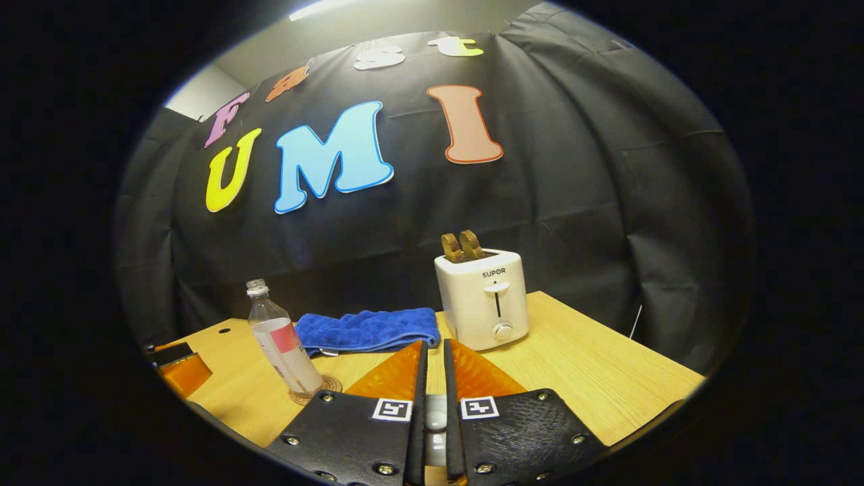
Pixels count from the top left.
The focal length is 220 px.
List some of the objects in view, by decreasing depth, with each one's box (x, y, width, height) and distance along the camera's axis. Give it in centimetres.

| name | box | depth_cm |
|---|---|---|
| blue letter M | [275, 101, 119, 112] | 46.3 |
| blue towel | [296, 308, 144, 48] | 36.9 |
| white toaster | [434, 248, 95, 102] | 28.2 |
| clear plastic bottle | [246, 279, 77, 118] | 17.2 |

